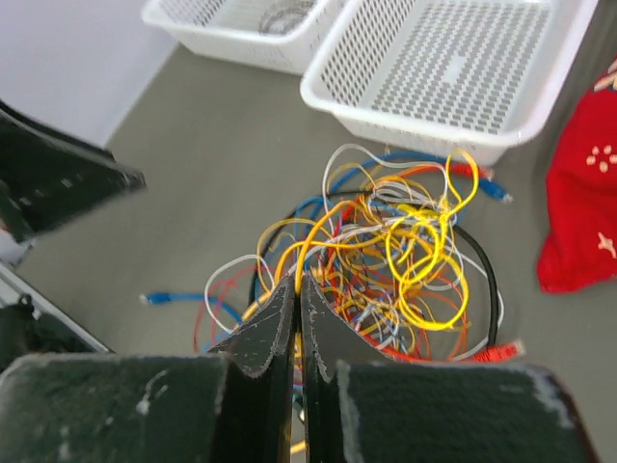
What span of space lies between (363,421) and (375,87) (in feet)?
1.842

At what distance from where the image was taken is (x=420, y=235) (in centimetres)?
42.3

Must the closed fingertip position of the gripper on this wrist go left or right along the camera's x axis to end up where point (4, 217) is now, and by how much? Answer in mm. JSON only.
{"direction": "left", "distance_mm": 169}

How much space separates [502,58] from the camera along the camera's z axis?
49.3 centimetres

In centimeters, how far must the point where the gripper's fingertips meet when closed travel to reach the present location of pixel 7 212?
18.2

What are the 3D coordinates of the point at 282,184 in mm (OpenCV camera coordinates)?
(-36, -70, 530)

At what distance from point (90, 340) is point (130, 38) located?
1.912 ft

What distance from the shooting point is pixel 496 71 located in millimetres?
487

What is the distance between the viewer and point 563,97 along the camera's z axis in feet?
1.473

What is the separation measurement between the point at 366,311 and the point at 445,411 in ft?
1.272

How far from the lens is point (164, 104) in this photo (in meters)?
0.692

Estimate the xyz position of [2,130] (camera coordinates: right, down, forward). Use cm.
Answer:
(-16.9, -5.7, 20.6)

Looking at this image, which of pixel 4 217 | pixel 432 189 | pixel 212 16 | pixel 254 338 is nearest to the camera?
pixel 254 338

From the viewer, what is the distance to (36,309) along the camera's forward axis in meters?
0.582

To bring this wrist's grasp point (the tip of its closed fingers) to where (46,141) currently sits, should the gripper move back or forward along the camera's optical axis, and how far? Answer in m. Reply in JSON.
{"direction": "forward", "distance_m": 0.075}

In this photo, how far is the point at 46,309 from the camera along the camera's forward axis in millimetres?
577

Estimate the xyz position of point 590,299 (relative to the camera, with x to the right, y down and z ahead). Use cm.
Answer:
(27.1, 6.2, 35.8)

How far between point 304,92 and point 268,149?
0.139 m

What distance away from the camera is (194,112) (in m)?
0.655

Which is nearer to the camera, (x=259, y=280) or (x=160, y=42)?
(x=259, y=280)

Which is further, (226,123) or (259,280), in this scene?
(226,123)

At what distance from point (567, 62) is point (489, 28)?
21.0cm

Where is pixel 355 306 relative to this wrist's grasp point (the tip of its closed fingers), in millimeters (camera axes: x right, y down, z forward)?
(55, 58, 265)

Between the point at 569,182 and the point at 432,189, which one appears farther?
the point at 432,189

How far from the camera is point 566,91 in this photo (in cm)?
45.1

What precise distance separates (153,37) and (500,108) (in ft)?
2.270

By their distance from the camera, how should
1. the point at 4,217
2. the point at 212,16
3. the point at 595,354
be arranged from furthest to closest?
the point at 212,16
the point at 595,354
the point at 4,217
